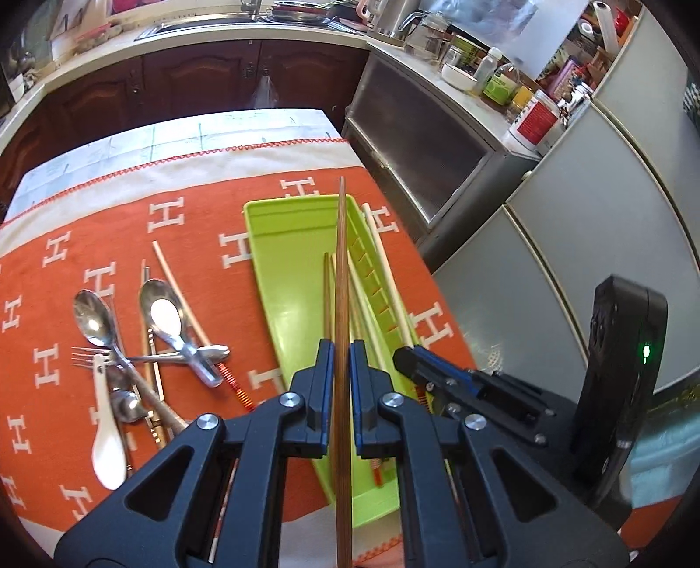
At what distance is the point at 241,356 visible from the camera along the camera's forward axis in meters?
0.22

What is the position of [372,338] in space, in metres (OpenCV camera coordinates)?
(0.029, 0.061, 0.255)

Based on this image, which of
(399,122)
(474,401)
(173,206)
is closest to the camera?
(474,401)

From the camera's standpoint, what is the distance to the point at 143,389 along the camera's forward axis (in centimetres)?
16.4

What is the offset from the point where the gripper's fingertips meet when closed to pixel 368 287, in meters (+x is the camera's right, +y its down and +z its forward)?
(0.027, -0.023, 0.145)

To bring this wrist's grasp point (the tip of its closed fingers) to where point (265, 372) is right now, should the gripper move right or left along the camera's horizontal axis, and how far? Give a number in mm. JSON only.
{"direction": "left", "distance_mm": 67}

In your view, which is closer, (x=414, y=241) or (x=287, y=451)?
(x=287, y=451)

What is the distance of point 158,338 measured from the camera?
19.9 cm

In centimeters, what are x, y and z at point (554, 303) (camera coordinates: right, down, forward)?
(45.3, 5.9, 44.0)

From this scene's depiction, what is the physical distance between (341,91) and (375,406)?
3.460 feet

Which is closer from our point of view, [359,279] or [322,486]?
[322,486]

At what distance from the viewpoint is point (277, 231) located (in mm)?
283

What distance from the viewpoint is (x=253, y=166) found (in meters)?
0.33

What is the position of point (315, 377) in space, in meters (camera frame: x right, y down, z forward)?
(-0.010, 0.038, 0.094)

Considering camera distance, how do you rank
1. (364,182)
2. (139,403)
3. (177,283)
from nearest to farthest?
(139,403) → (177,283) → (364,182)

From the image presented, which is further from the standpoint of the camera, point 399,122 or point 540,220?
point 399,122

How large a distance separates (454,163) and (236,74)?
2.299ft

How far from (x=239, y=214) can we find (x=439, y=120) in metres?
0.58

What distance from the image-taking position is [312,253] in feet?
0.95

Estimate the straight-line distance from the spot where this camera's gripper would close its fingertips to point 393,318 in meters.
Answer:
0.12

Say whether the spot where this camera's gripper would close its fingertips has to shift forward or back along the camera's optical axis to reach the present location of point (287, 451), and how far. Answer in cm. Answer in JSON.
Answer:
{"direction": "back", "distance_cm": 6.5}

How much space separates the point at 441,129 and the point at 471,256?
0.34 meters

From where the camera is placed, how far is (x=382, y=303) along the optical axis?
0.841ft

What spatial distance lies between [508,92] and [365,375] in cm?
87.8

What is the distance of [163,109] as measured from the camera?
22.72 inches

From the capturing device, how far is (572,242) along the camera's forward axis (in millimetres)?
389

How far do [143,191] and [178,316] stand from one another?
0.617 feet
